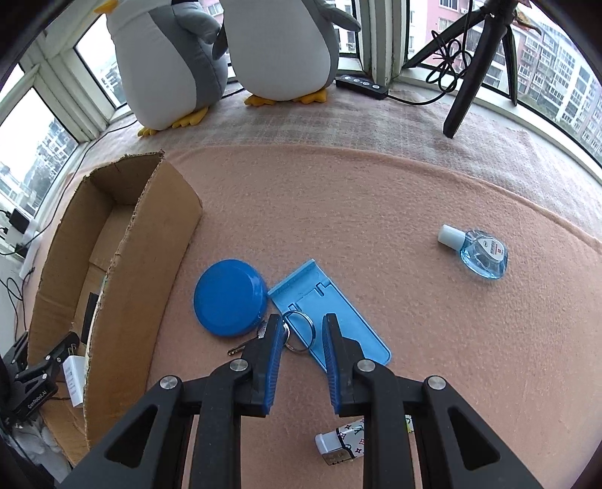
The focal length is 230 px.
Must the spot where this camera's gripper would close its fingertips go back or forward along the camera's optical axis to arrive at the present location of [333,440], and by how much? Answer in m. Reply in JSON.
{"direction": "back", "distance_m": 0.029}

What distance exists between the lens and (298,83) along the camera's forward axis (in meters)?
0.202

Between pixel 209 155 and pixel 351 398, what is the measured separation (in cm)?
24.5

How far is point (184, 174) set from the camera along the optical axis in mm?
209

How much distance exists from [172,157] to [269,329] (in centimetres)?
24.6

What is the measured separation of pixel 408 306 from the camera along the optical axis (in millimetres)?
131

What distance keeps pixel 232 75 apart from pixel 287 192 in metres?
0.295

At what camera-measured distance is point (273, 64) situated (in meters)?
0.180

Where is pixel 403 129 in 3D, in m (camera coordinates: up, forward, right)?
(0.134, 0.193, 0.103)

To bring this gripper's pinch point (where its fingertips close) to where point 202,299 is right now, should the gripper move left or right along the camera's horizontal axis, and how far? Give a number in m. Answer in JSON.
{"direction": "left", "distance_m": 0.065}

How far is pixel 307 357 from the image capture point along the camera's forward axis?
0.129 m

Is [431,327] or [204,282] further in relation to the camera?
[204,282]

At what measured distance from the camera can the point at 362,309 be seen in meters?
0.135

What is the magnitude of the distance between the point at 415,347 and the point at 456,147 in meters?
0.193

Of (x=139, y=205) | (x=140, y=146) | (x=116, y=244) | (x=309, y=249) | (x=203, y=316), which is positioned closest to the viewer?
(x=139, y=205)

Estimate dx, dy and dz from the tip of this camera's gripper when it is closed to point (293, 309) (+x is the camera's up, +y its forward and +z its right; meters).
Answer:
(0.008, 0.010, -0.006)

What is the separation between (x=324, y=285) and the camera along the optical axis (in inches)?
5.58

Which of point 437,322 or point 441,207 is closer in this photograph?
point 437,322

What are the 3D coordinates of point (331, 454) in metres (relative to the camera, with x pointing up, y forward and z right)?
(-0.108, 0.096, 0.016)

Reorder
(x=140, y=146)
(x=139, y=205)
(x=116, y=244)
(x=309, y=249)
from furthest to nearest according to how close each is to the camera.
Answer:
(x=140, y=146) > (x=116, y=244) > (x=309, y=249) > (x=139, y=205)

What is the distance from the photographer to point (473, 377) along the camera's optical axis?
4.11 inches

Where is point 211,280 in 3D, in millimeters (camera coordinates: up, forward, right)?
(-13, 144, -59)

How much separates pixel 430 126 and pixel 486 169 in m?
0.074

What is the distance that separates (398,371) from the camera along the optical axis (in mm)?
117

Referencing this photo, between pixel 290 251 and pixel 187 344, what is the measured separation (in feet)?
0.326

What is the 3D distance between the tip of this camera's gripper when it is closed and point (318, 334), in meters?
0.011

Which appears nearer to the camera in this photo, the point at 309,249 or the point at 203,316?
the point at 203,316
